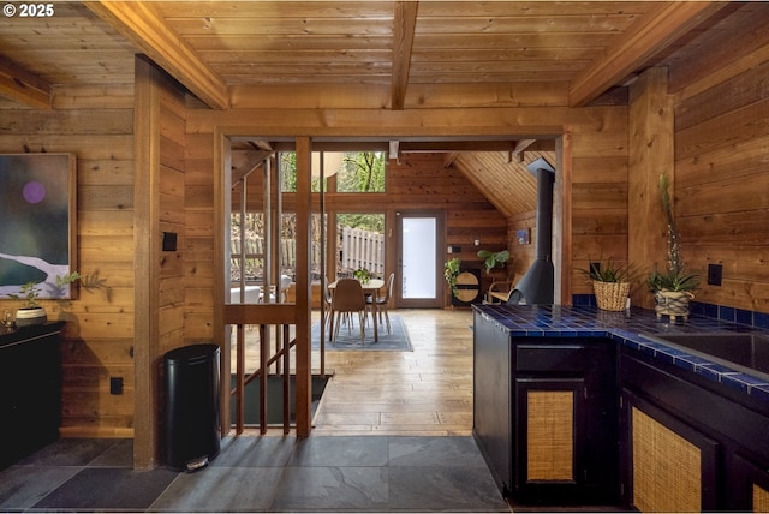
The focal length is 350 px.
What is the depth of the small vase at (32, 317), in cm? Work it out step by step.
Opposite edges: (15, 318), (46, 315)
True size ≈ 19.8 cm
Size in pixels = √((46 - 15)² + (318 - 315)²) = 31 px
Depth = focal length × true size / size in pixels = 350 × 19.8 / 31 = 223.5 cm
